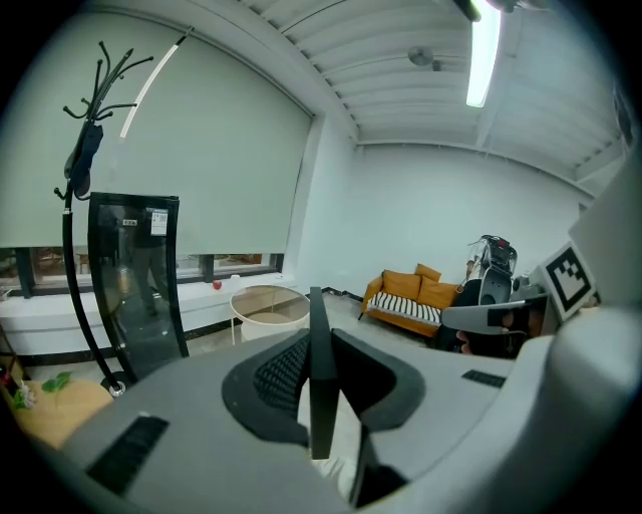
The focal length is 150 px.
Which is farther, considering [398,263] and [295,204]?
[398,263]

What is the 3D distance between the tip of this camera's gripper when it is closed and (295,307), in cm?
127.9

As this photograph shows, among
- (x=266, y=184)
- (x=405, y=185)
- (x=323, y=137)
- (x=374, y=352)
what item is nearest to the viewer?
(x=374, y=352)

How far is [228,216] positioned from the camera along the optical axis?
1.195 m

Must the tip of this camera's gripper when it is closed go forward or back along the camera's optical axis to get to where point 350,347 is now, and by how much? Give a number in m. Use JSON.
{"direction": "back", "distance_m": 0.030}

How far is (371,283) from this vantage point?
178.0 centimetres

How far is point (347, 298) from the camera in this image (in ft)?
8.292

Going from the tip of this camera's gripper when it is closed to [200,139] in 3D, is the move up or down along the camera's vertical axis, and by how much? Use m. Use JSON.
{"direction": "up", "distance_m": 0.957}

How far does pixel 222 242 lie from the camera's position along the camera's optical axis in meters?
1.202

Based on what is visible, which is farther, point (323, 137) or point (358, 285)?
point (358, 285)

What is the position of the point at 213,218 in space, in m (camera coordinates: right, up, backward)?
(-0.890, 0.321, -1.089)

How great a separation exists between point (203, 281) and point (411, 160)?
3.178 metres

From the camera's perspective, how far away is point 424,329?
4.572 feet

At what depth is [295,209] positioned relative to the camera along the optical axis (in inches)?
71.33

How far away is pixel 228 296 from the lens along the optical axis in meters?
1.159

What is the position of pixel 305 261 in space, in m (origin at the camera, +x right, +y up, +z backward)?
(-0.192, -0.060, -1.950)

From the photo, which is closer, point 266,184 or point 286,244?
point 266,184

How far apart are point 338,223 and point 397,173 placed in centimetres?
127.3

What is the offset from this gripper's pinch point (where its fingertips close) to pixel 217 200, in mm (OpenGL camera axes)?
(-865, 525, -968)

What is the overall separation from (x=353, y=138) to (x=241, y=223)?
2.288m

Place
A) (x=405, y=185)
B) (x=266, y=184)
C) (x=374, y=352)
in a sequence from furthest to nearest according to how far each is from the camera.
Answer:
1. (x=405, y=185)
2. (x=266, y=184)
3. (x=374, y=352)

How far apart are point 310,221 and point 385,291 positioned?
1.396m

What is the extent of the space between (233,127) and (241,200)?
2.174 ft

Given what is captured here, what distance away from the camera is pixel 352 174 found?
8.034 ft

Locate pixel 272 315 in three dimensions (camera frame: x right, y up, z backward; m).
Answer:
(-0.445, -0.547, -1.323)

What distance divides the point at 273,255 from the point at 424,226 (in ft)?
7.264

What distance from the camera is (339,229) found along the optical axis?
2517mm
